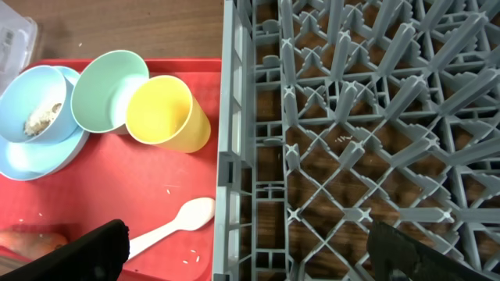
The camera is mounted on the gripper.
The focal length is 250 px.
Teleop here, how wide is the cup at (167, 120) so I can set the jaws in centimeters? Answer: ~9.0 centimetres
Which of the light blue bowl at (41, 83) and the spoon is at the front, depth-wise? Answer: the spoon
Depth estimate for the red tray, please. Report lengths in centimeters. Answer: ~34.7 centimetres
